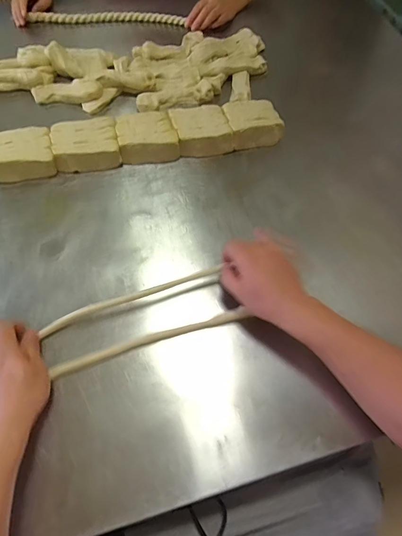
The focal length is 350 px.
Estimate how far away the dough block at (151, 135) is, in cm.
66.0
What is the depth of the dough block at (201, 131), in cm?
67.5
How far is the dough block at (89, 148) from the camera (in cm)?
64.8
